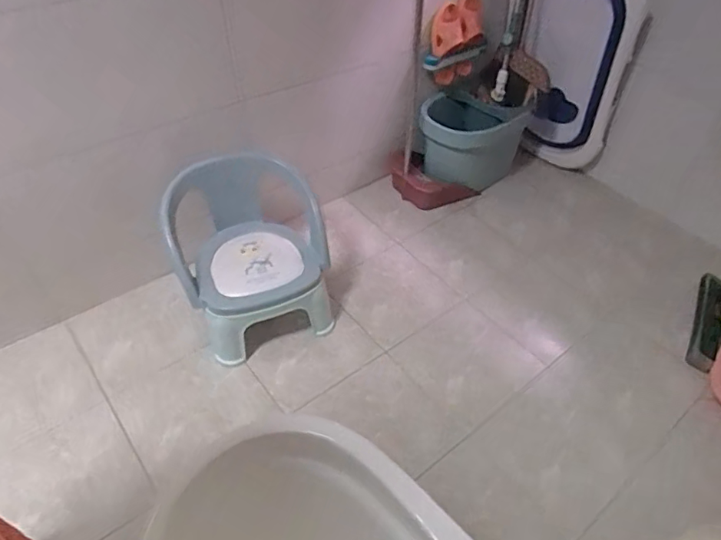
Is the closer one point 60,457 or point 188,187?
point 60,457

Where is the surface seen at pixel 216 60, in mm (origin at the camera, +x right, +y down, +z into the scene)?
(-356, -519, 1325)

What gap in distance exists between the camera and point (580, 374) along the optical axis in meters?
1.384

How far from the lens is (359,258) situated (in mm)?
1603

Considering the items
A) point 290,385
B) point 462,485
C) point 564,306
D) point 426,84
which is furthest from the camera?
point 426,84

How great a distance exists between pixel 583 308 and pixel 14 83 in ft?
4.972

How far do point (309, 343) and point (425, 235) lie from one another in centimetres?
54.8

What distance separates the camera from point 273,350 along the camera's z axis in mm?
1356

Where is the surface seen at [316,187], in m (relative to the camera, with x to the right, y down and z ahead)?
(-0.154, -0.295, 1.888)

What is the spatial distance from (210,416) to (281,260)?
404 mm

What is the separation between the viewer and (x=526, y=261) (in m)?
1.621

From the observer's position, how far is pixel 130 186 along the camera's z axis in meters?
1.389

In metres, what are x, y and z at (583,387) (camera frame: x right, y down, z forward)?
(0.597, 0.315, 1.361)

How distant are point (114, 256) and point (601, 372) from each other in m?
1.353

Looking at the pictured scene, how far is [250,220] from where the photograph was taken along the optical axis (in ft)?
4.682

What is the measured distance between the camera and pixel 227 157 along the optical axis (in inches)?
52.83

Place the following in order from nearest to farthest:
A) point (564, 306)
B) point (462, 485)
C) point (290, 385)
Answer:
point (462, 485), point (290, 385), point (564, 306)

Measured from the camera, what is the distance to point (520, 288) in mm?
1548

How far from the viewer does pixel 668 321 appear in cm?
146.4

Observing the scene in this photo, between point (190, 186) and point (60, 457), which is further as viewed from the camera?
point (190, 186)

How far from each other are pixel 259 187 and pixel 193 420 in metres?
0.592

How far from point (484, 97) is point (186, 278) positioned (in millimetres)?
1089

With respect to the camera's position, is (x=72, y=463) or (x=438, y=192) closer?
(x=72, y=463)
